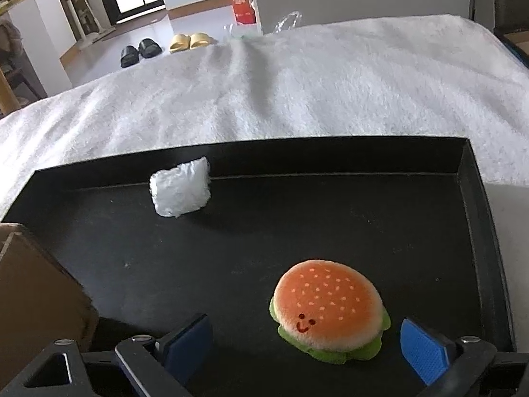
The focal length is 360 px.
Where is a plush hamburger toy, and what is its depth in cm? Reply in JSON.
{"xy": [331, 316], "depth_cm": 16.3}
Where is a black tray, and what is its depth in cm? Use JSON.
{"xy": [248, 253], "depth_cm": 22.5}
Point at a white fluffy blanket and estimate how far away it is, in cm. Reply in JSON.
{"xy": [344, 75], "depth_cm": 36.8}
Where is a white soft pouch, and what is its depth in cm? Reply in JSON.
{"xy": [179, 193], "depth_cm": 23.6}
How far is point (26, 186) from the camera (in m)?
0.28
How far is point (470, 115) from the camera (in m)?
0.29
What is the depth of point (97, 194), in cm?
28.7
